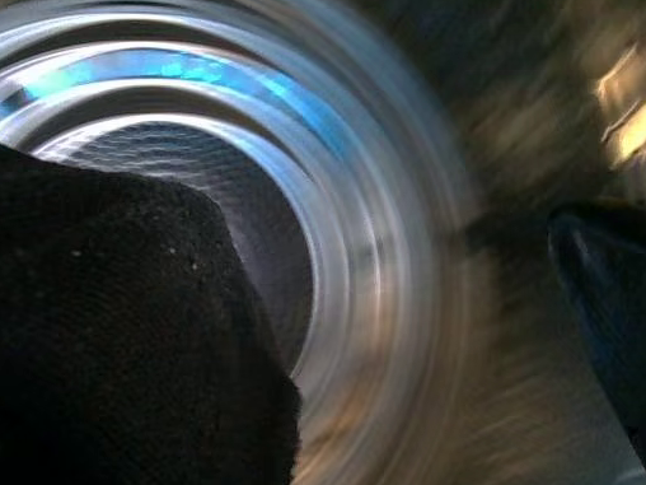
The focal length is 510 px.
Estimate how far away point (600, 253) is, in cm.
8.3
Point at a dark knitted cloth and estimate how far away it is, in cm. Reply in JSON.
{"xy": [83, 295], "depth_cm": 5.7}
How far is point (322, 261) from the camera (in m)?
0.50
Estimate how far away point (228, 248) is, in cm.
13.3
